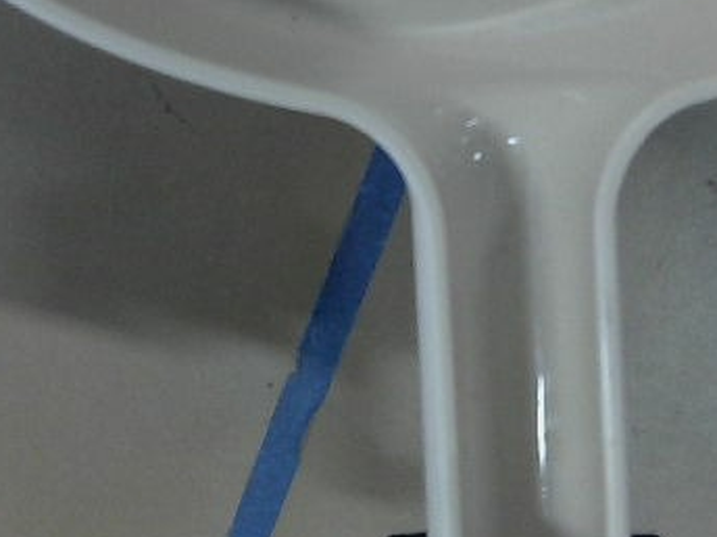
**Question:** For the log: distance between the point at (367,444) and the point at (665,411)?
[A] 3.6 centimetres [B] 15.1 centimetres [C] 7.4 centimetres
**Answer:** [C]

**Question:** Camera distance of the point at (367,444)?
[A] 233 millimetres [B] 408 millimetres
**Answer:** [A]

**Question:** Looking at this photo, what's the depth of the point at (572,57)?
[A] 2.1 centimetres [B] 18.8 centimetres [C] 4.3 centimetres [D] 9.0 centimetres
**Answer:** [B]

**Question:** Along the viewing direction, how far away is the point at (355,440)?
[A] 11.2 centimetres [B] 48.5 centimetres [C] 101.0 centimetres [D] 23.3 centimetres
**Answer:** [D]

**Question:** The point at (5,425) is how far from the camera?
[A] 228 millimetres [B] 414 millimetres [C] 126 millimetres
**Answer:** [A]

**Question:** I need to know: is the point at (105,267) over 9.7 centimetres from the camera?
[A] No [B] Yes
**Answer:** [B]

